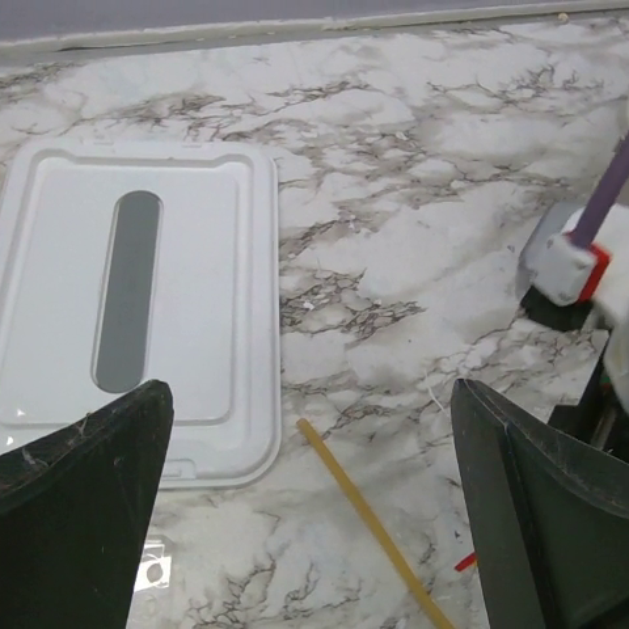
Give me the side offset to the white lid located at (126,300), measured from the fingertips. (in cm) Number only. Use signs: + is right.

-14.7

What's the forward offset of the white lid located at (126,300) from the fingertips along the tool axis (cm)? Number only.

19.3

